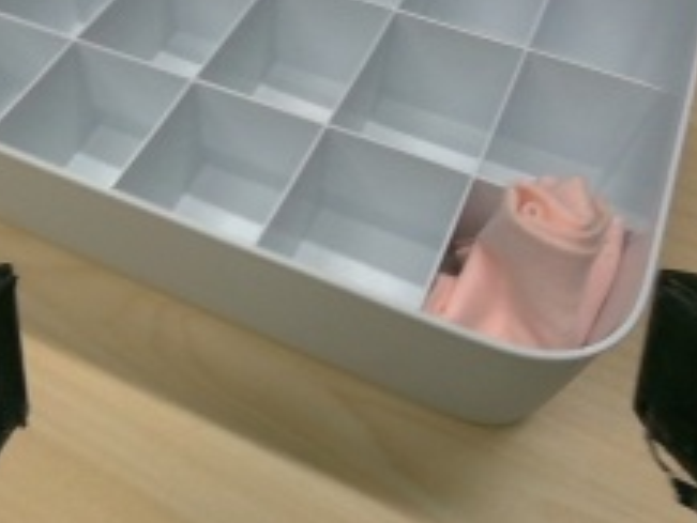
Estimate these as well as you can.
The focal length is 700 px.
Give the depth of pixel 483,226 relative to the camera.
Around 11.6 inches

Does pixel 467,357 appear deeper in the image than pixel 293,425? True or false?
False

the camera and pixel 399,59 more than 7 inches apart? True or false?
True

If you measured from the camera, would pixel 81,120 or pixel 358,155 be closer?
Pixel 358,155

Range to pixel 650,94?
Around 11.7 inches

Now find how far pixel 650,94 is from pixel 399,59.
Around 4.2 inches

